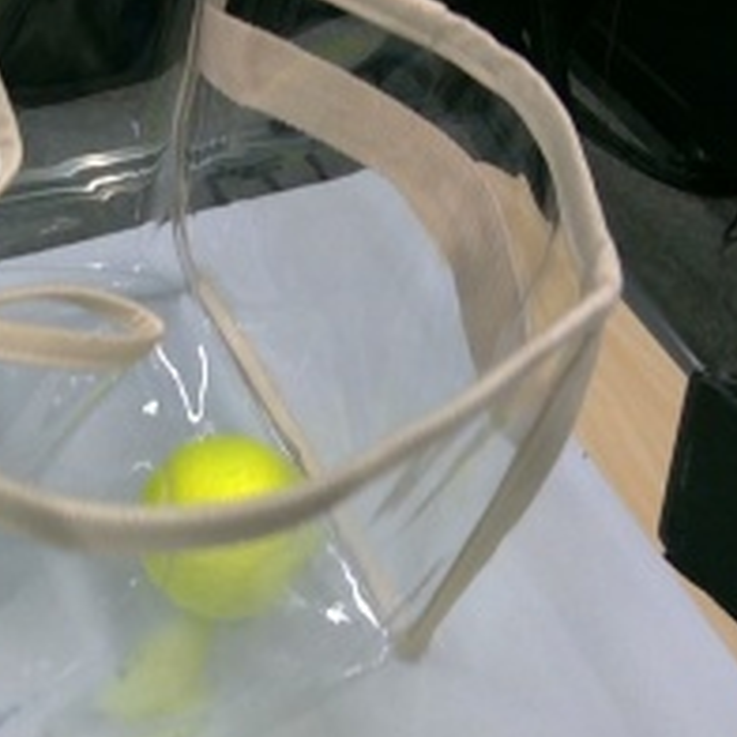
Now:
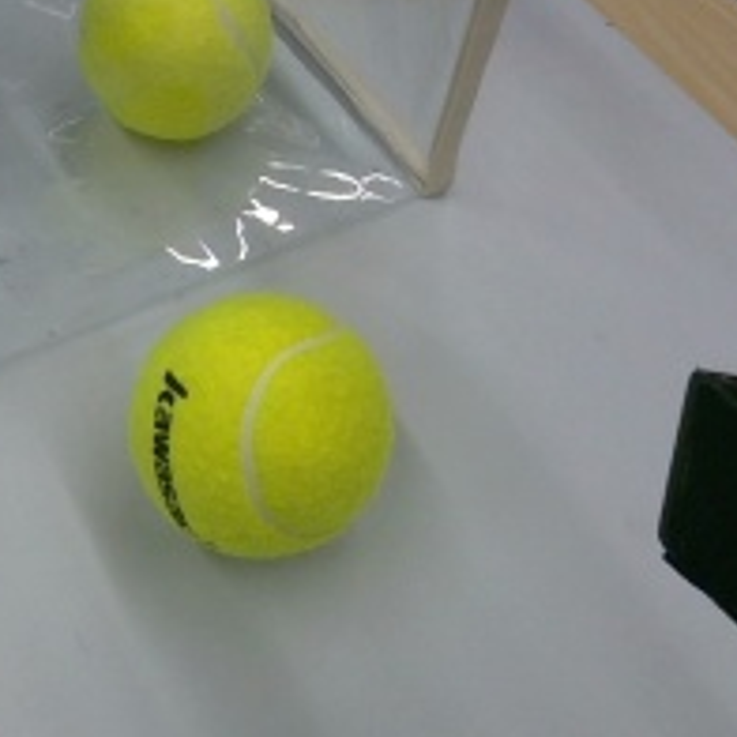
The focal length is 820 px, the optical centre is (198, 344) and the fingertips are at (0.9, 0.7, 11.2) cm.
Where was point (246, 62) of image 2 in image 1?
[281, 544]
